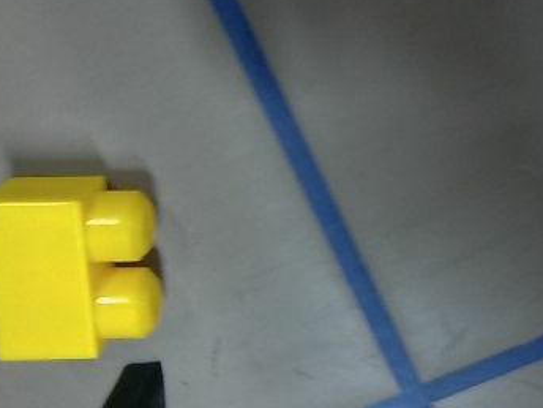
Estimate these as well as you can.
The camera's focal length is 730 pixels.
* **lateral correction for the yellow brick:** Left: 0.110 m
* **the yellow brick forward distance from tips along the tool axis:** 0.100 m
